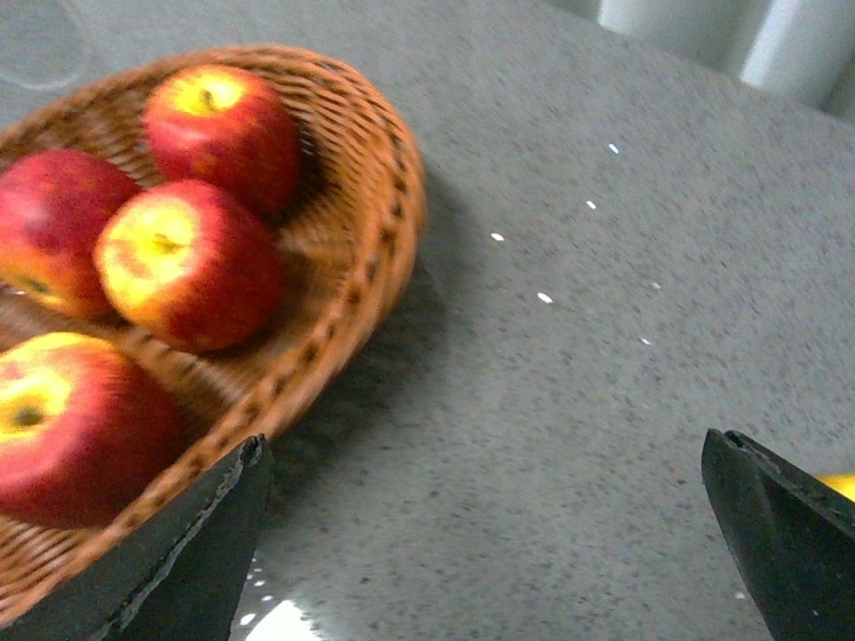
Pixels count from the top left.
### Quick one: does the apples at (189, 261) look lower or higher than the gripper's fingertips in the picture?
higher

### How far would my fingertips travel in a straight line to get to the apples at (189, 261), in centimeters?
16 centimetres

